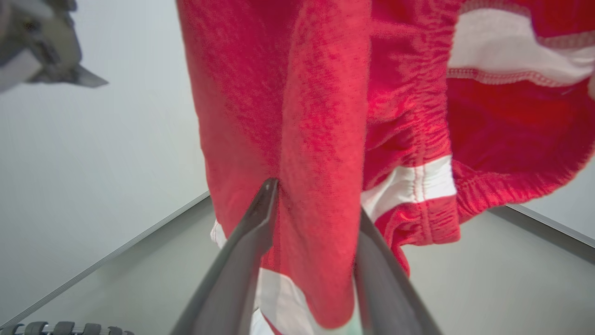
The distance from the surface at (203, 231) to the surface at (482, 231) is 71.5 cm.
The surface at (512, 319) appears at a camera distance of 41.5 cm.
The depth of the surface at (141, 174) is 45.7 cm.
For the surface at (203, 231) versus the surface at (443, 263), the deeper object is the surface at (203, 231).
Looking at the surface at (505, 261) and the surface at (515, 316), the camera sits closer to the surface at (515, 316).
The surface at (482, 231) is at a depth of 55.9 cm.
The real-world distance between the surface at (505, 261) and the surface at (515, 316) is approximately 12.1 cm.
